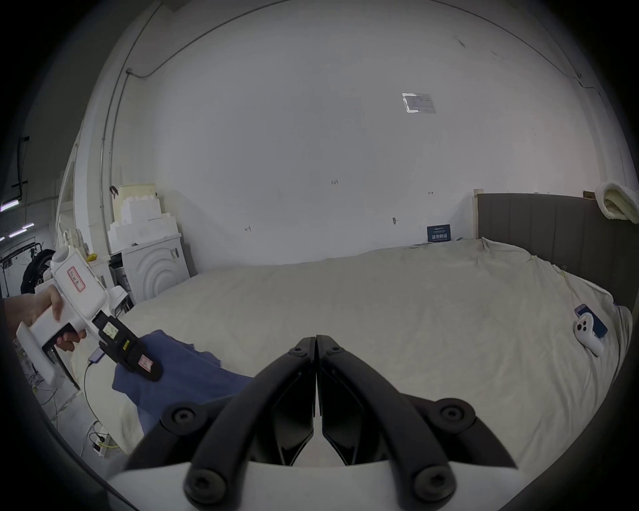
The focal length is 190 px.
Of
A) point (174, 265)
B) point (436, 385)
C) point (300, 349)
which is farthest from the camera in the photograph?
point (174, 265)

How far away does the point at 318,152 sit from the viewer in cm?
107.2

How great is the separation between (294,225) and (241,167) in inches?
22.36

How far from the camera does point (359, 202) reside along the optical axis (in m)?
1.117

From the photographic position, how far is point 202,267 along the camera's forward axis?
1410mm

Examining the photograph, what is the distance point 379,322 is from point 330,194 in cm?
87.6

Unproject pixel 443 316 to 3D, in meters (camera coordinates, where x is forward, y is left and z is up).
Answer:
(0.408, -0.320, -0.156)

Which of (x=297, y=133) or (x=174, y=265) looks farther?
(x=174, y=265)

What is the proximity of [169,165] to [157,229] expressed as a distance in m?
0.669

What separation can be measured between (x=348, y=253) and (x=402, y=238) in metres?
0.363

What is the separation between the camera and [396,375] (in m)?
0.288

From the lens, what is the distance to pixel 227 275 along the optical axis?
42.52 inches

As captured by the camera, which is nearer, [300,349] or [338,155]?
[300,349]

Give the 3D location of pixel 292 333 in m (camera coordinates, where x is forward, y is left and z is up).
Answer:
(0.468, 0.072, -0.205)

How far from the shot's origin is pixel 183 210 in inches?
51.49

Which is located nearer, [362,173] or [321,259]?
[362,173]

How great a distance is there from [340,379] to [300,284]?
749 millimetres

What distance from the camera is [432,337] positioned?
35.0cm

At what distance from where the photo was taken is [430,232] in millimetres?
1092

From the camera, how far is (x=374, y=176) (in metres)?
1.063

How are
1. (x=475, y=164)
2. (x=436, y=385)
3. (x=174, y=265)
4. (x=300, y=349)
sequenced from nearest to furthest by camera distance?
(x=300, y=349), (x=436, y=385), (x=475, y=164), (x=174, y=265)

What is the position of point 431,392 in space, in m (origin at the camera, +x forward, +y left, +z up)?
(0.228, -0.189, -0.231)

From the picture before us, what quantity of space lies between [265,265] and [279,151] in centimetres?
78.6
